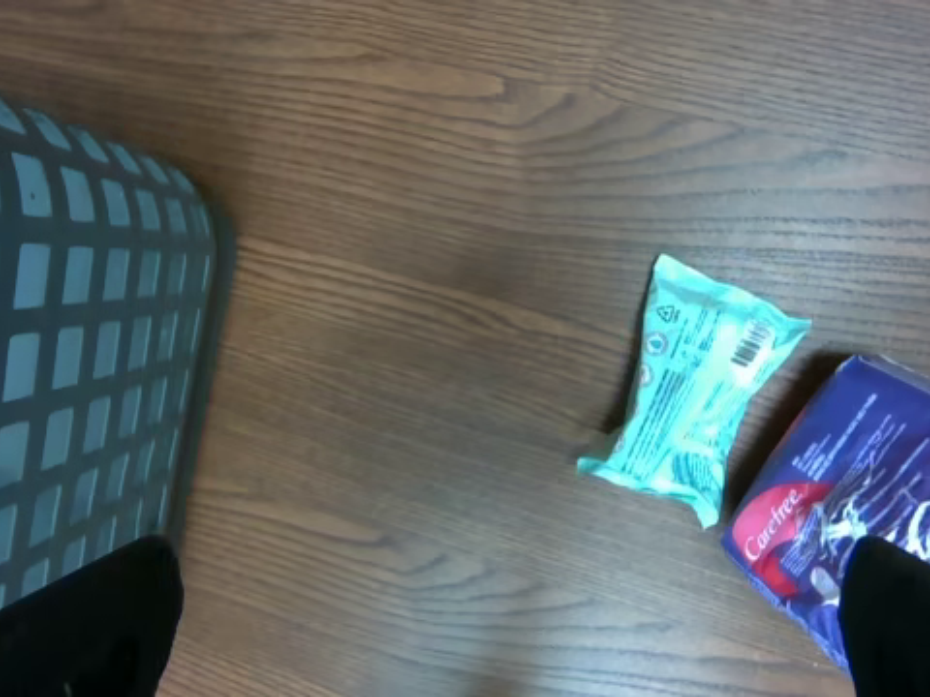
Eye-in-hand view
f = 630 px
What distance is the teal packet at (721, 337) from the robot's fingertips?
26.2 cm

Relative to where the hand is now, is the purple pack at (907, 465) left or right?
right

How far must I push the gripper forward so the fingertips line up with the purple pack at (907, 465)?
14.9 cm

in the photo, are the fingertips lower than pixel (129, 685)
no

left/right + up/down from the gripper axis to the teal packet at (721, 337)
11.6 cm to the right, then 6.5 cm down

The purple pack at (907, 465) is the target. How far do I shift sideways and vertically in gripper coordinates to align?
17.6 cm to the right, then 9.0 cm down

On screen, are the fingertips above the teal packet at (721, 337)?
no

